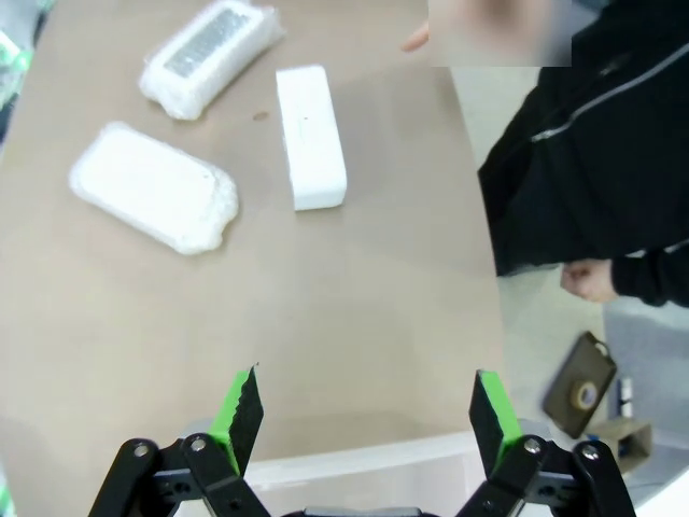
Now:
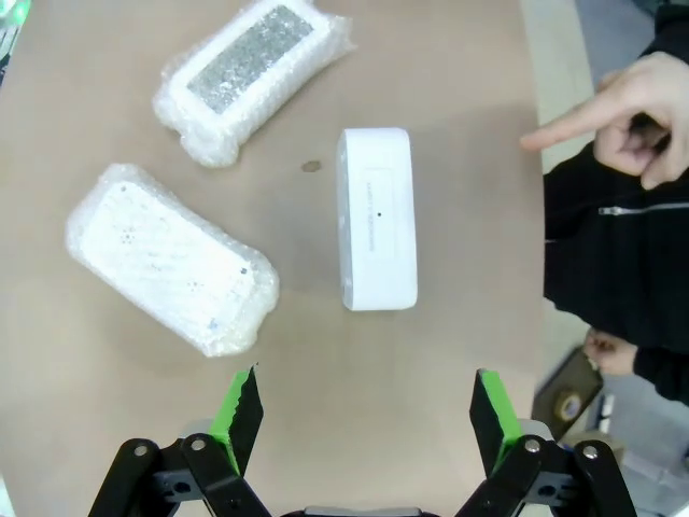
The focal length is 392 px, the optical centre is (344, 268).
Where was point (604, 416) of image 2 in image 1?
[624, 400]
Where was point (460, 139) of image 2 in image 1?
[380, 85]
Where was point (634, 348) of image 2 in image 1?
[608, 263]
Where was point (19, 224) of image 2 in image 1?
[30, 192]
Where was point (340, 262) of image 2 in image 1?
[290, 182]
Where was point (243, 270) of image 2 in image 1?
[206, 176]
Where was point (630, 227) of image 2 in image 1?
[561, 141]
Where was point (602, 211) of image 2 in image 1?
[534, 139]
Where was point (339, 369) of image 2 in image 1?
[299, 273]
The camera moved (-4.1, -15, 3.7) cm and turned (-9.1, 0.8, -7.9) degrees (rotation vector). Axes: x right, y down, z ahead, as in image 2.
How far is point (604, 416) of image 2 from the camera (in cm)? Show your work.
In image 1: (624, 400)
Lens distortion: too large to triangulate
Estimated depth ≈ 143.5 cm
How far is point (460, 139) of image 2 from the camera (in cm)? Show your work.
In image 1: (380, 85)
Lens distortion: too large to triangulate
Estimated depth ≈ 35.4 cm
